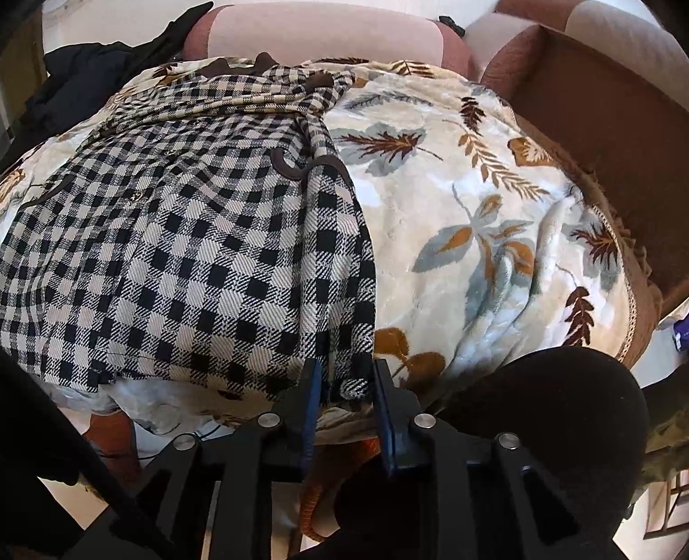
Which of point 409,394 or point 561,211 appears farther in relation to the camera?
point 561,211

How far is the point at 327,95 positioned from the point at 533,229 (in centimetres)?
32.0

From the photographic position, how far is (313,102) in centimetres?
31.5

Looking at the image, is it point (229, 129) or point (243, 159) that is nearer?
point (243, 159)

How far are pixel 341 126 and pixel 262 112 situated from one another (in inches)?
4.26

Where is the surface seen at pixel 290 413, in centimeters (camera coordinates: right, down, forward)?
(-1.7, 4.2, 8.1)

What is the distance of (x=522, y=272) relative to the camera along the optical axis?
0.701ft

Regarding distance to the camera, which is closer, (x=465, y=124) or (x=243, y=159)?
(x=243, y=159)

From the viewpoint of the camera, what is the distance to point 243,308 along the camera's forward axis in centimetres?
15.3

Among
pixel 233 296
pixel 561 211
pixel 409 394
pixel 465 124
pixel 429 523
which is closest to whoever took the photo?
pixel 429 523

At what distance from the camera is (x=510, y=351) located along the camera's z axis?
0.20 meters

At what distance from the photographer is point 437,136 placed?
346mm

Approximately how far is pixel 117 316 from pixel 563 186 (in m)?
0.61

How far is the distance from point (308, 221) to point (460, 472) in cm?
15.0

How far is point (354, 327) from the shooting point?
5.28 inches

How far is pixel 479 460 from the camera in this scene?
59mm

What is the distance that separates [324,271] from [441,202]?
6.37 inches

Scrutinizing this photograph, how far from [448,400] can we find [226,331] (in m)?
0.19

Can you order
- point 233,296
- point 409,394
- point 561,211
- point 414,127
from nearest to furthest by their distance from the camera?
point 409,394 → point 233,296 → point 561,211 → point 414,127

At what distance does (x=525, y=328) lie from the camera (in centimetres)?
20.1

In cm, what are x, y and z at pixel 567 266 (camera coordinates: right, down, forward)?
(23.4, -1.8, 22.6)

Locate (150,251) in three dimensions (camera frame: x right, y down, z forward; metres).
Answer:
(-0.125, -0.020, 0.150)

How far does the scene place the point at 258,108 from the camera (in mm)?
308
